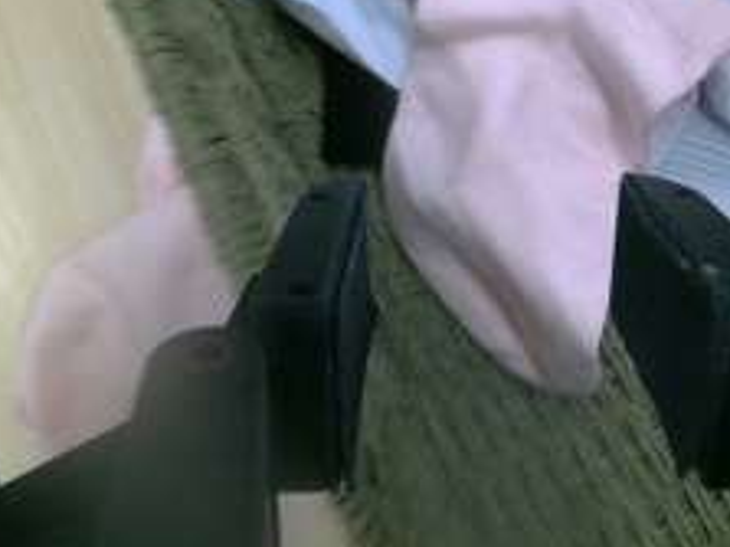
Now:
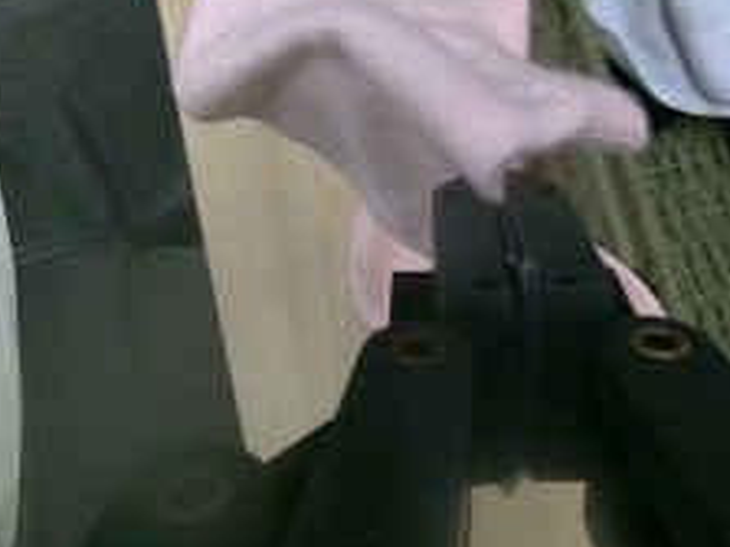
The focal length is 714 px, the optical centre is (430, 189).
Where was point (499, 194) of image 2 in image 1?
moved
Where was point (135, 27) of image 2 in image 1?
out of view
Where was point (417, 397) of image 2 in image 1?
on the gripper
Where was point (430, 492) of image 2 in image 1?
on the gripper
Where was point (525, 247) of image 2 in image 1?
on the gripper
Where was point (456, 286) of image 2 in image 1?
on the gripper
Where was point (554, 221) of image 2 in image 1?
on the gripper
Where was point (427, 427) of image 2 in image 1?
on the gripper
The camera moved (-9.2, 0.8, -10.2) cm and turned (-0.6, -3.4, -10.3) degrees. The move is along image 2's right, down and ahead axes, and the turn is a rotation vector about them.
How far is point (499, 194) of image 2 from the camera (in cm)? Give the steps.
Match in image 1: it moved, so can't triangulate
Depth by eye ≈ 11.1 cm
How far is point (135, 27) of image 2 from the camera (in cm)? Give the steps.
Match in image 1: out of view, so can't triangulate
Depth by eye ≈ 47.1 cm
